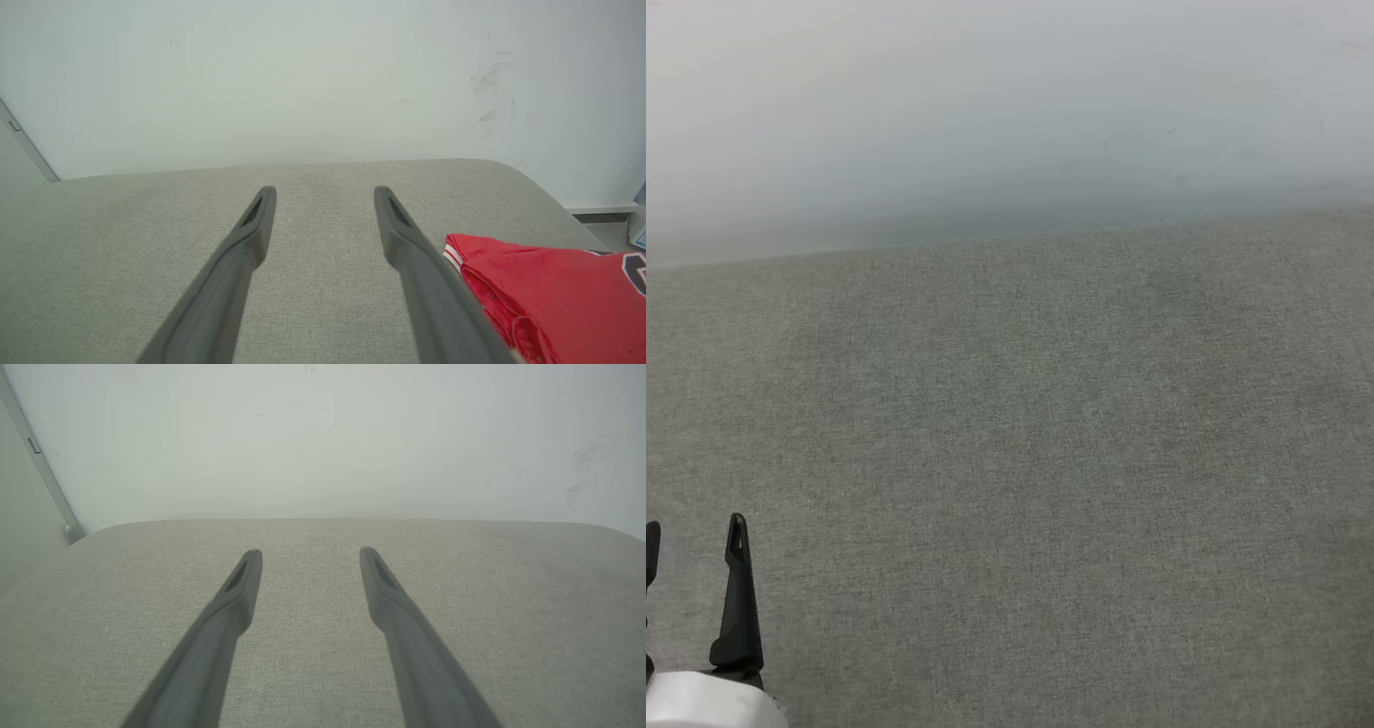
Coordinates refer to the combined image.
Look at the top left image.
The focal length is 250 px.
Along the viewing direction, how far away is the garment @ [555, 293]? [mm] A rough figure will do.
=> About 209 mm
Depth reading at point [229, 341]? [mm] A rough figure will do.
=> About 63 mm
how much further is point [263, 30] than point [146, 279] from the cam
[mm] A rough figure will do.
=> About 273 mm
Estimate how far from the lens point [306, 209] is. [mm] A rough figure will do.
=> About 368 mm
What's the depth to point [553, 110]? [mm] A rough figure will do.
=> About 588 mm
In this photo, does point [297, 159] lie less than 1000 mm from the point the shot was taken from? Write 1 for yes and 0 for no.
=> 1
